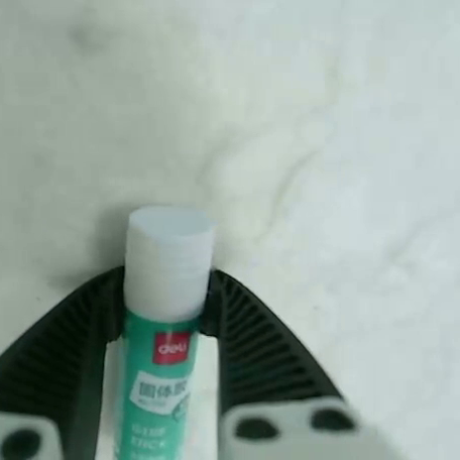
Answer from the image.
Input: The white cap: how wide, in m? Answer in a sentence.
Output: The width across the white cap works out to 0.023 m.
Input: Guess the length of the white cap. (Unit: m) Answer in a sentence.
Output: Tip to tip, the white cap measures about 0.032 m.
Input: Find the depth of the glue stick. (Unit: m) Answer in a sentence.
Output: From the viewpoint of this photo, the glue stick is 0.123 m away.
